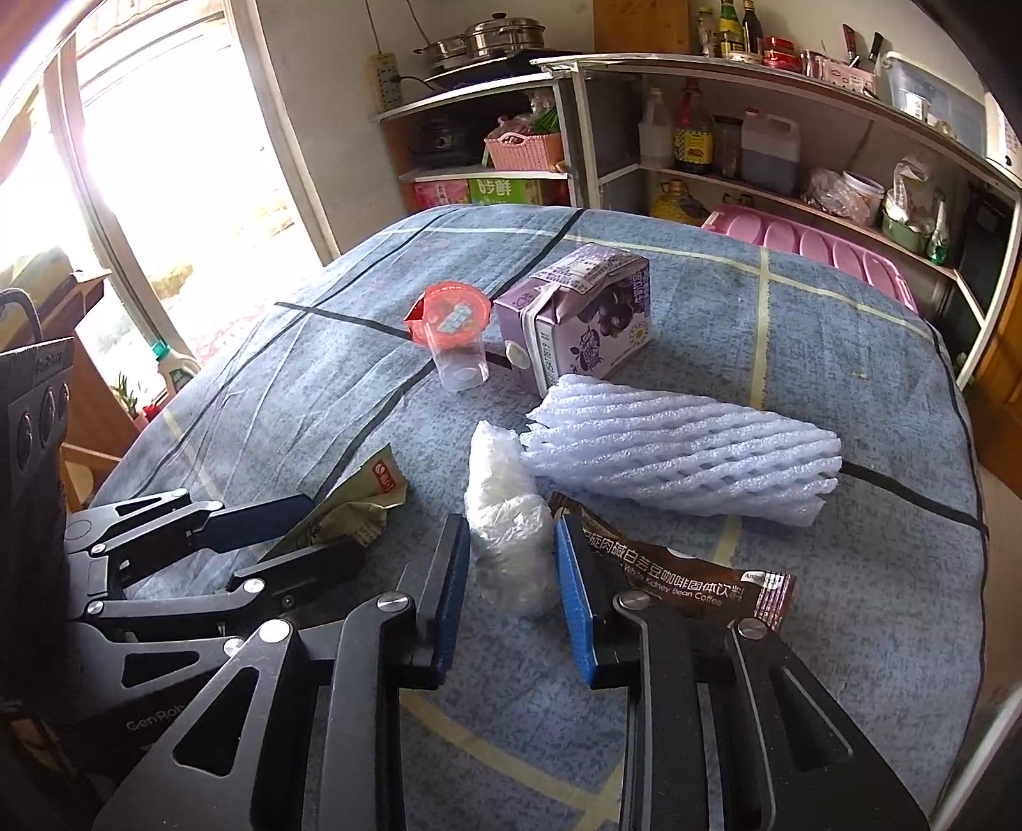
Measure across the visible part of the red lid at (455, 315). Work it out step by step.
Physical size ≈ 3.4 cm
Edge pixels: (453, 347), (458, 282)
Apparent size = sqrt((458 - 453)^2 + (347 - 282)^2) = 65 px
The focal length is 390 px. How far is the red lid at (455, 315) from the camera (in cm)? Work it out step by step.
Depth = focal length * physical size / apparent size = 390 * 3.4 / 65 = 20.4 cm
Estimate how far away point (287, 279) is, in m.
2.014
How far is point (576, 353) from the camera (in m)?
0.160
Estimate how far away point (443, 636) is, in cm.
7.4
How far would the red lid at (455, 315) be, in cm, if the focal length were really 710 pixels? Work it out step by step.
Depth = focal length * physical size / apparent size = 710 * 3.4 / 65 = 37.1 cm
